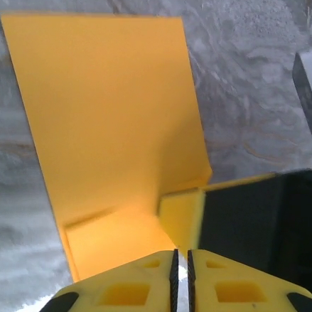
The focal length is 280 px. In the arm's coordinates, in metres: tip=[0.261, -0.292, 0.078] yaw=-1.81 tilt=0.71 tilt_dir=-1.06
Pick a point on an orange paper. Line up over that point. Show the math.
Orange paper: pixel (112, 125)
Spot straight below the gripper: (117, 227)
Error right in the picture ≈ -0.003 m
Error up in the picture ≈ 0.055 m
Picture right, in the arm's axes = (cos(yaw), sin(yaw)) = (cos(-1.81), sin(-1.81)) = (-0.237, -0.972)
Picture up, in the arm's axes = (-sin(yaw), cos(yaw)) = (0.972, -0.237)
Move = error right × picture right + error up × picture up = -0.003 × (-0.237, -0.972) + 0.055 × (0.972, -0.237) = (0.054, -0.010) m
New position = tip + move = (0.261, -0.292) + (0.054, -0.010) = (0.315, -0.302) m
Length of the move = √(0.054² + (-0.010)²) = 0.055 m
Lined up already (within 0.02 m)? 0.055 ≥ 0.02, so no
